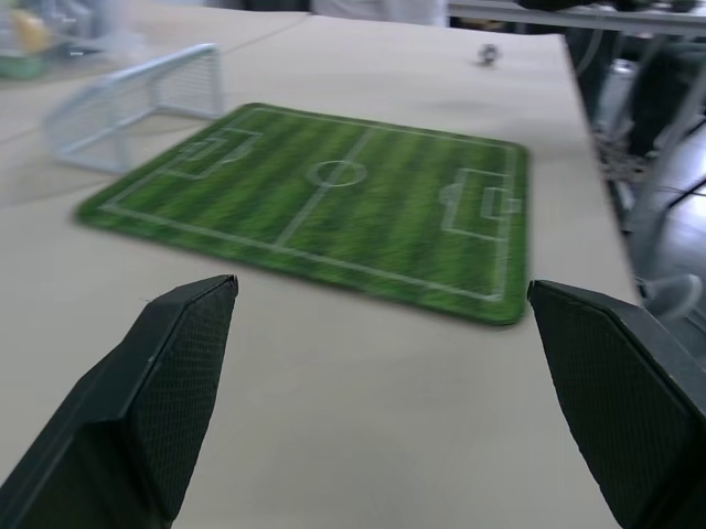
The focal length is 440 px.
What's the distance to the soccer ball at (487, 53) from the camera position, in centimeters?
That's 51.6 cm.

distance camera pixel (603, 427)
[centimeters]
The depth is 7.3 cm.

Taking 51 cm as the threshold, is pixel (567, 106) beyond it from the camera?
No

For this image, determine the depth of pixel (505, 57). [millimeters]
The camera is 530 mm from pixel (505, 57).

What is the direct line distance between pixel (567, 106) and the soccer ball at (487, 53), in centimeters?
The distance is about 16.8 cm.

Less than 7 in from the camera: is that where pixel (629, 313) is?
Yes

